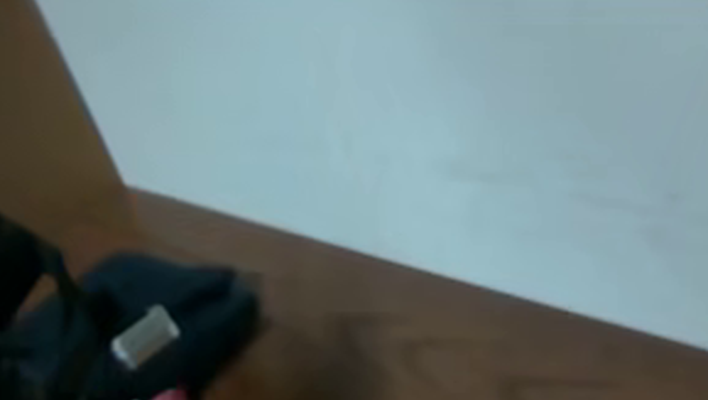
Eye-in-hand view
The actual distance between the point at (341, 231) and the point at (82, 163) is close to 45 centimeters.
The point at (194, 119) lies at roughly 100 centimeters from the camera.
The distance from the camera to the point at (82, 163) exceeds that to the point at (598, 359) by 47 centimeters.
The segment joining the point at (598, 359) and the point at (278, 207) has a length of 45 centimeters.
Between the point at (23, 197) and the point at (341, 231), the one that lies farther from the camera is the point at (23, 197).
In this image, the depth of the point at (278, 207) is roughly 100 centimeters.
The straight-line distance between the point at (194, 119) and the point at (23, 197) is 30 centimeters.
